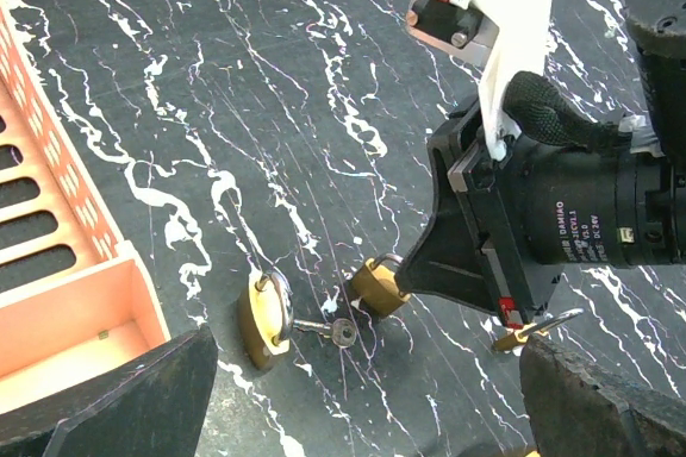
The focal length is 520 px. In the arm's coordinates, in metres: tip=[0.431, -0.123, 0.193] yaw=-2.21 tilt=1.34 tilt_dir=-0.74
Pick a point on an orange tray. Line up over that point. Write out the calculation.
Orange tray: at (19, 216)
Going straight down, the gripper lands at: (248, 430)
Offset right in the image ≈ -0.142 m
Offset up in the image ≈ 0.107 m
Image right, in the arm's axes = (cos(yaw), sin(yaw)) = (cos(-2.21), sin(-2.21)) = (-0.597, -0.803)
Image up, in the arm's axes = (-sin(yaw), cos(yaw)) = (0.803, -0.597)
Move = offset right × image right + offset up × image up = -0.142 × (-0.597, -0.803) + 0.107 × (0.803, -0.597) = (0.171, 0.050) m
Goal = tip + move = (0.431, -0.123) + (0.171, 0.050) = (0.602, -0.073) m
Length of the move = √(0.171² + 0.050²) = 0.178 m
Lined up before moving (within 0.02 m)? 0.178 ≥ 0.02, so no
